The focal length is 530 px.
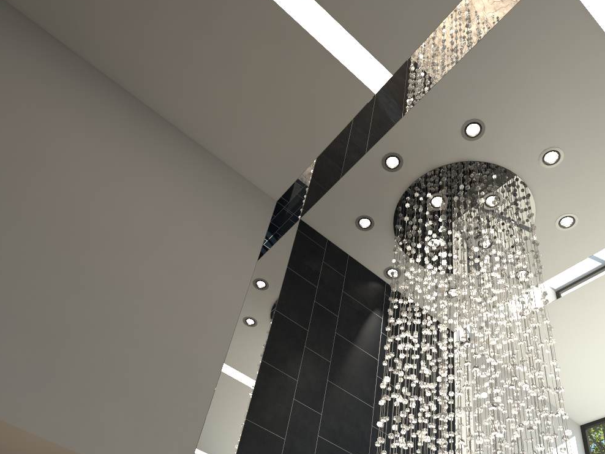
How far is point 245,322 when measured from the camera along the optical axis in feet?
14.0

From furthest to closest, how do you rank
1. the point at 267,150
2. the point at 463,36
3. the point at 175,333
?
the point at 267,150 → the point at 463,36 → the point at 175,333

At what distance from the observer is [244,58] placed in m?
4.68

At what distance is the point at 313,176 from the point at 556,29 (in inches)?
86.2

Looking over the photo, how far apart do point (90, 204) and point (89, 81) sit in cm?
131

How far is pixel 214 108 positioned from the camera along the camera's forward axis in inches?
196

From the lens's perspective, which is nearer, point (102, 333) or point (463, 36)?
point (102, 333)

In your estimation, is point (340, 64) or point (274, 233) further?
point (274, 233)

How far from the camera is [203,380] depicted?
3.67m

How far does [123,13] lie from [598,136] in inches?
154

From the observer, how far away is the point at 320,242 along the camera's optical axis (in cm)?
554

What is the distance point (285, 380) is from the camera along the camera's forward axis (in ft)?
13.6

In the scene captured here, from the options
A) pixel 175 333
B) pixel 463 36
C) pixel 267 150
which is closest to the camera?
pixel 175 333

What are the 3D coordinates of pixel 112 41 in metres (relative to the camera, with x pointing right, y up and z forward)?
(-1.56, 1.47, 4.79)

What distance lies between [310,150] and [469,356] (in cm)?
308

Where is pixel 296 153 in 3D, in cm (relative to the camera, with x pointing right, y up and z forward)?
(-5, 64, 511)

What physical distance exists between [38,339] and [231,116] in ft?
8.68

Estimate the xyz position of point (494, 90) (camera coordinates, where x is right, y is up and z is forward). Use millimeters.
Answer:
(1497, 1024, 4487)

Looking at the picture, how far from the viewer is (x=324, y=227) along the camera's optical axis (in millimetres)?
5570

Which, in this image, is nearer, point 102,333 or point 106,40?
point 102,333

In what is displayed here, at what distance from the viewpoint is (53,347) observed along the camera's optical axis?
3167 millimetres

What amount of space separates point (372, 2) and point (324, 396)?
2.99 meters

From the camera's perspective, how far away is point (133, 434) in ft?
10.2
